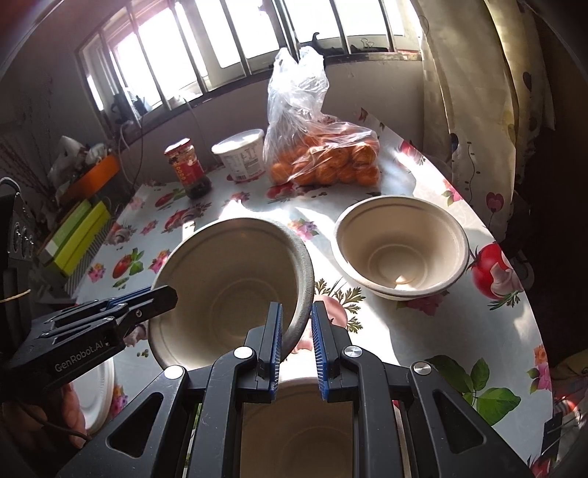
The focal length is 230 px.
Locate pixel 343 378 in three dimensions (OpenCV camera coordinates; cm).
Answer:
(1.7, 4.5, 6.9)

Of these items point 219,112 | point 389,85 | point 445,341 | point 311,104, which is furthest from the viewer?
point 219,112

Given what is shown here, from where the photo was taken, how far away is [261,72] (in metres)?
0.478

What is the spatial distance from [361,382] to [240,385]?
40mm

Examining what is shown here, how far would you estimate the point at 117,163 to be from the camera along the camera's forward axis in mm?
594

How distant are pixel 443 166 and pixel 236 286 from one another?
0.622 meters

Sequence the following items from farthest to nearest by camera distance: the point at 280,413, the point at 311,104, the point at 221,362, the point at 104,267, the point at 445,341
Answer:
1. the point at 104,267
2. the point at 311,104
3. the point at 445,341
4. the point at 280,413
5. the point at 221,362

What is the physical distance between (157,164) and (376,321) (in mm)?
783

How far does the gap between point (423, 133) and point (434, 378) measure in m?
0.716

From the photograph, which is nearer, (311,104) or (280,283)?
(280,283)

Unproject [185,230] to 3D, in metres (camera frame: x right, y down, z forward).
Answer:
(-0.208, -0.038, 0.396)

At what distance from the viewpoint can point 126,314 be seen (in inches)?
4.19

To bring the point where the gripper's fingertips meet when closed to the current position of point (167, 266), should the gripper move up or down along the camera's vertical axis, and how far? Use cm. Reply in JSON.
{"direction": "up", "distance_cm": 2.3}

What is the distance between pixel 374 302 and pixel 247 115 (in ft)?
1.952

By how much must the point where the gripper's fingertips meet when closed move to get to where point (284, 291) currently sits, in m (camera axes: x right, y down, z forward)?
(-0.008, -0.005, 0.040)

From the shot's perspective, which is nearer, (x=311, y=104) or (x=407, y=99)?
(x=311, y=104)

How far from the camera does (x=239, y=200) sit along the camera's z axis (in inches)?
16.32

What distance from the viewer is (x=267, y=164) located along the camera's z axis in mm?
385

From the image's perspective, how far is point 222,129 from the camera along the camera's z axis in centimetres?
57.9

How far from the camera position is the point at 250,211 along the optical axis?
14.72 inches

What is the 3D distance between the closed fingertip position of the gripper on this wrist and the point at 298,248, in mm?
40

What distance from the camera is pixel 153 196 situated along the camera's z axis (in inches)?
23.35

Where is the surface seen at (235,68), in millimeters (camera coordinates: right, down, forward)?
(-168, -520, 477)

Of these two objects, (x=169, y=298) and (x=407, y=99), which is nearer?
(x=169, y=298)

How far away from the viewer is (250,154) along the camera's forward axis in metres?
0.427

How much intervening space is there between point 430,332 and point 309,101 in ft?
0.948

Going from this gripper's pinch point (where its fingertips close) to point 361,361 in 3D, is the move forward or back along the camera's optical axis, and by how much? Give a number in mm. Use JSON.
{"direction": "back", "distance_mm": 58}
